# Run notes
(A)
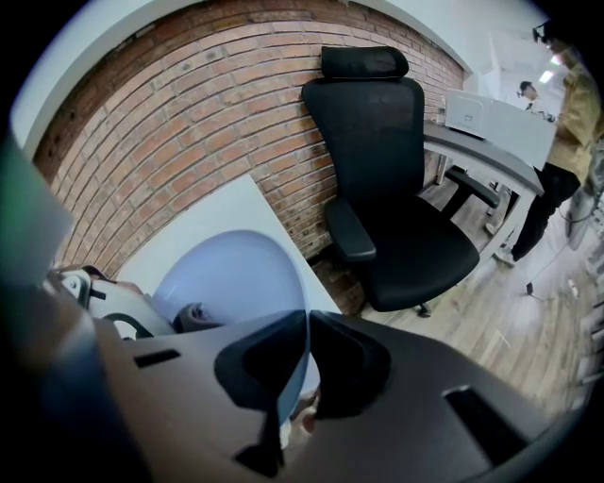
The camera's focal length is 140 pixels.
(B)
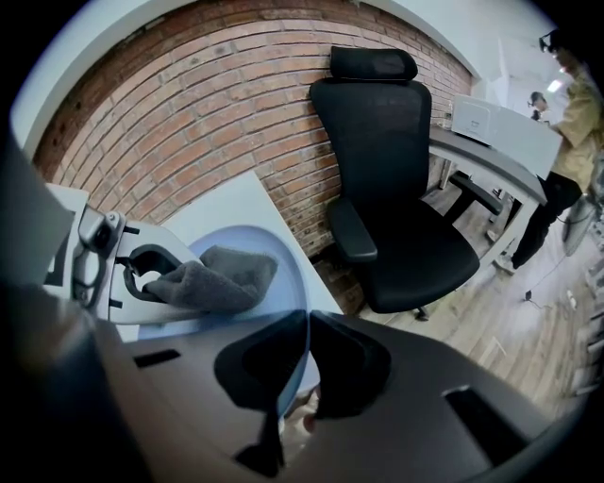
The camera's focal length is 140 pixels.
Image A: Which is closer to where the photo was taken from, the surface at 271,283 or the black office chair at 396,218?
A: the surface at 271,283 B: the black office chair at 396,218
A
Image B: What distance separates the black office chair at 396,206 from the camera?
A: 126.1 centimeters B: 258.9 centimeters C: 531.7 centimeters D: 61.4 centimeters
D
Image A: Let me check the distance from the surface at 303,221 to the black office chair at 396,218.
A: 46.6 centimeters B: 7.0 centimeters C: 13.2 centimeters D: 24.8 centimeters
A
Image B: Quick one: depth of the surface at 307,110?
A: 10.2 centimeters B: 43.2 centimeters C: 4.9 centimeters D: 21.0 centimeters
B
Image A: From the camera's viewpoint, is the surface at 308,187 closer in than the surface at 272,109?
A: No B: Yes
A
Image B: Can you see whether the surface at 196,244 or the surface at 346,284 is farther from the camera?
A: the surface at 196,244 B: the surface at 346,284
B
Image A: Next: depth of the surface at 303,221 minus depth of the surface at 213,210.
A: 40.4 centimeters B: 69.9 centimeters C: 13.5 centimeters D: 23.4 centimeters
A
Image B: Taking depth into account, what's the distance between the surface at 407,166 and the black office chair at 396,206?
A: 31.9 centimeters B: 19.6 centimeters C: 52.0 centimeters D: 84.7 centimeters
B
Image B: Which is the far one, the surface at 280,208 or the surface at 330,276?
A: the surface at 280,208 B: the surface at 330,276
B
